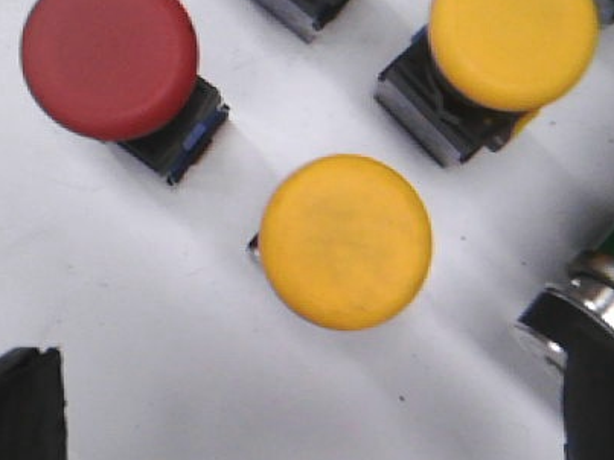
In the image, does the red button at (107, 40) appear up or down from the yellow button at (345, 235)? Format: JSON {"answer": "up"}
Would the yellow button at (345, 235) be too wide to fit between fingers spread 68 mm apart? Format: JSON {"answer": false}
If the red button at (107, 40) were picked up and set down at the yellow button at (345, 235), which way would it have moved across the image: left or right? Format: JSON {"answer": "right"}
